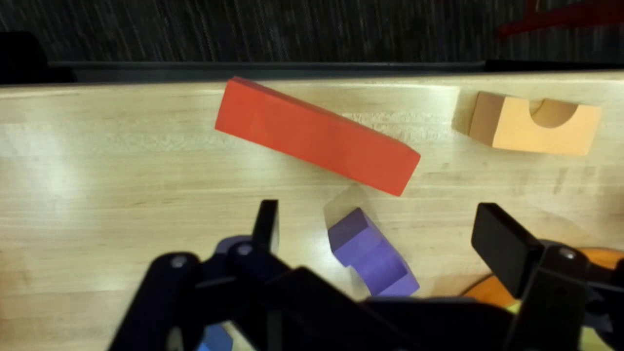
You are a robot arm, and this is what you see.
From the lens, the spot at <55, 182> is about 11.6 in away.
Seen from the camera, the spot at <155, 117> lies at a depth of 11.1 in.
The depth of the spot at <543, 206> exceeds that of the spot at <575, 273> by 8.8 in.
The camera sees the spot at <273, 24> at a depth of 45.4 in.
The actual distance between the spot at <575, 273> and the spot at <155, 117> is close to 11.0 in.
The spot at <55, 182> and the spot at <107, 320> sit about 5.5 in from each other.
The estimated depth of the spot at <107, 320> from the camera is 13.4 in.
Measured from the camera, the spot at <587, 49> is 48.8 in away.
